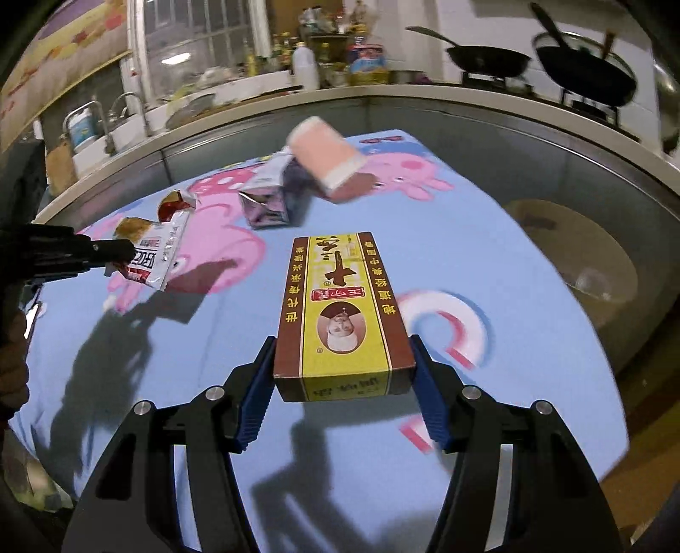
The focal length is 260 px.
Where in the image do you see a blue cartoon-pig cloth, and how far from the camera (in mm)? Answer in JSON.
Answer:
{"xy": [140, 340], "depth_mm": 171}

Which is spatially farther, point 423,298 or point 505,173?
point 505,173

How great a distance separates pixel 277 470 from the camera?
10.4cm

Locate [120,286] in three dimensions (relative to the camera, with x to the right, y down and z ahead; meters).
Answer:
(-0.264, 0.011, 0.227)

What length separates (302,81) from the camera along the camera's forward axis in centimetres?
87.3

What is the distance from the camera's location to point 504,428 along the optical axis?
0.196ft

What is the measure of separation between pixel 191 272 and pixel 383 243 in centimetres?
18.4

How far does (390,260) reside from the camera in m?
0.205

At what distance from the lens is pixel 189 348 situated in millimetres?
164

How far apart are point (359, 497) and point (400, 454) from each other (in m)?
0.030

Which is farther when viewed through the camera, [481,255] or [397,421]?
[481,255]

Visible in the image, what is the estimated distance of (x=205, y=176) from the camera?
0.469 metres

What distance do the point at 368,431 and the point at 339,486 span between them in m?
0.033

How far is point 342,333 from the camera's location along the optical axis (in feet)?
0.376

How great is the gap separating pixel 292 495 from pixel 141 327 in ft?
0.621

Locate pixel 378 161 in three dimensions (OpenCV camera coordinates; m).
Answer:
(0.055, -0.177, 0.365)

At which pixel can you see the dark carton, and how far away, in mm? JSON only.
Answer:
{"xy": [268, 200], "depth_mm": 238}

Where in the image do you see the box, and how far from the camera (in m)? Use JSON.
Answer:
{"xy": [342, 315], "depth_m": 0.124}

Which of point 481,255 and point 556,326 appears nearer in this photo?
point 556,326

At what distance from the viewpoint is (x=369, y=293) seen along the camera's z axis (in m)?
0.136
